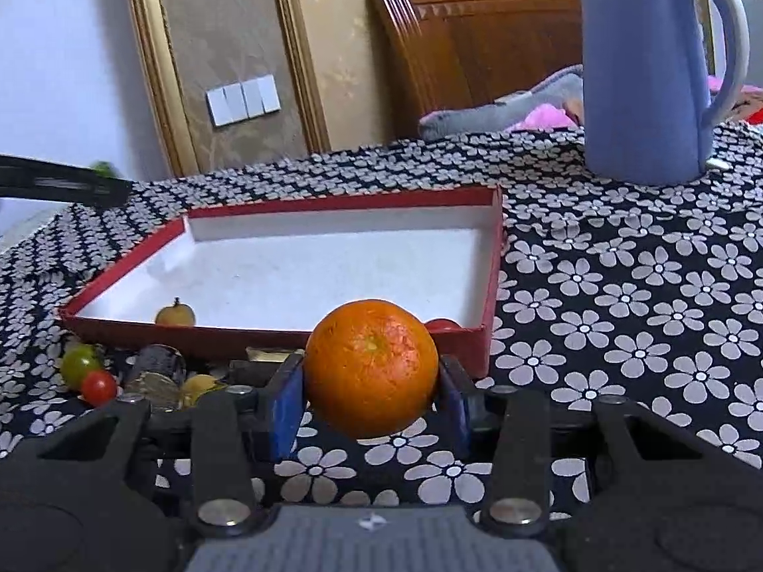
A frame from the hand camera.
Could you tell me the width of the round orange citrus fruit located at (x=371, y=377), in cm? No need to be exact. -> Just about 3 cm.
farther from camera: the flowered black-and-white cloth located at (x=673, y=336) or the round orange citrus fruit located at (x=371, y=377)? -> The flowered black-and-white cloth lies farther out.
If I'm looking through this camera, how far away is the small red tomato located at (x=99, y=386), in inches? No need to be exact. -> 11 in or so.
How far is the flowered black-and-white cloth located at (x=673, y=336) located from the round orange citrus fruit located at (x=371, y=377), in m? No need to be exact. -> The distance is about 0.21 m.
